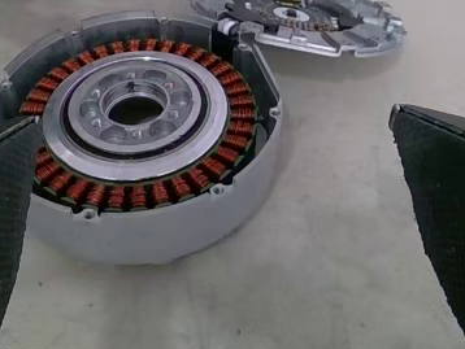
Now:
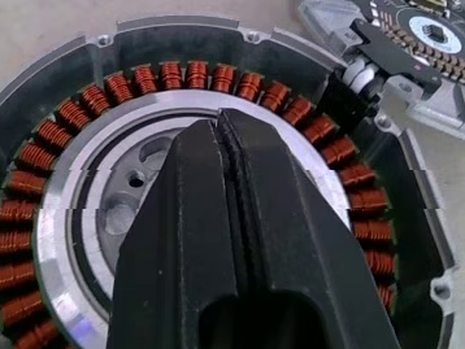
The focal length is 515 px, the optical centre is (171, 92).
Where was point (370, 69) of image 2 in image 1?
[232, 21]
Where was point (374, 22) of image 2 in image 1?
[246, 9]
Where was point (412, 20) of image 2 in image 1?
[276, 9]
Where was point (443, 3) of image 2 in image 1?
[300, 0]
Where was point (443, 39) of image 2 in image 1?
[296, 15]
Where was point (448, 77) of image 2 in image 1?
[290, 26]
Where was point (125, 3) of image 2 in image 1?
hidden
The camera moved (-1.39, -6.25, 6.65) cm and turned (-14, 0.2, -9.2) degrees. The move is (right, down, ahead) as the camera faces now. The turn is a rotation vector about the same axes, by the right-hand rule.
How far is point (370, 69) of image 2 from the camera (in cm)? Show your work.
In image 1: (232, 21)
Lens distortion: small
Corrected for the turn = (232, 21) rotated by (14, -0.2, 9.2) degrees = (256, -102)
Shift in y = -102 - 69 = -171 px
Pixels from centre = -102 - 92 = -194 px
Depth = (focal length × move down - pixels from centre × move ahead) / shift = (515 × (-6.25) - (-194) × 6.65) / (-171) = (-3218.75 - (-1290.1)) / (-171) = -1928.65 / (-171) = 11.3 cm
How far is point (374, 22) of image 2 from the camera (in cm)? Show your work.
In image 1: (246, 9)
Lens distortion: small
Corrected for the turn = (246, 9) rotated by (14, -0.2, 9.2) degrees = (273, -113)
Shift in y = -113 - 22 = -135 px
Pixels from centre = -113 - 92 = -205 px
Depth = (focal length × move down - pixels from centre × move ahead) / shift = (515 × (-6.25) - (-205) × 6.65) / (-135) = (-3218.75 - (-1363.25)) / (-135) = -1855.5 / (-135) = 13.7 cm
